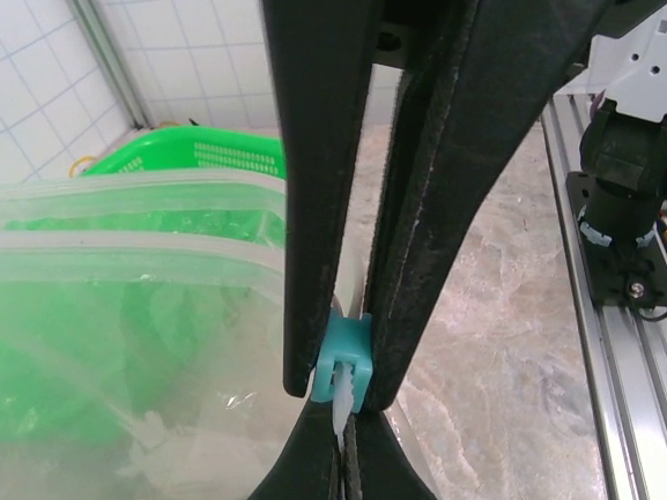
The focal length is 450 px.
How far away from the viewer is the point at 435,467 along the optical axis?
334 mm

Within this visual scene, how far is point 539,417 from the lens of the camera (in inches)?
13.67

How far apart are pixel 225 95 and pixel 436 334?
618 millimetres

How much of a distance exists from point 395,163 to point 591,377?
364 mm

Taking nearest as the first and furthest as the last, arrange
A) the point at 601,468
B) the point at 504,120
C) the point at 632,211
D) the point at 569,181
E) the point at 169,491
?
the point at 504,120 < the point at 601,468 < the point at 169,491 < the point at 632,211 < the point at 569,181

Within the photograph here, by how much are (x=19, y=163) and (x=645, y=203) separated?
807 millimetres

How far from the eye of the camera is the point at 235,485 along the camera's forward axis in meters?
0.34

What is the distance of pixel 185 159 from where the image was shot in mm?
594

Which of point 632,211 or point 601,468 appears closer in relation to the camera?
point 601,468

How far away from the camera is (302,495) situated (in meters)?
0.06

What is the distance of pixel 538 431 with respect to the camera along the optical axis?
340 millimetres

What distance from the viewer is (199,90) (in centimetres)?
83.1

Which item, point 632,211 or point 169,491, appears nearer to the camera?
point 169,491

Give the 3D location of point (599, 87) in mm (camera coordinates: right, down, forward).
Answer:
(400, -245, 668)

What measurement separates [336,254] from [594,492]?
342 millimetres

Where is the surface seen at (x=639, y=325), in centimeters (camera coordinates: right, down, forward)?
(26.8, 6.6, 39.1)

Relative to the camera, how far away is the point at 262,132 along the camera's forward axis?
30.07 inches

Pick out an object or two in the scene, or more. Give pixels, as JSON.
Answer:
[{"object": "zipper", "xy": [117, 243]}]
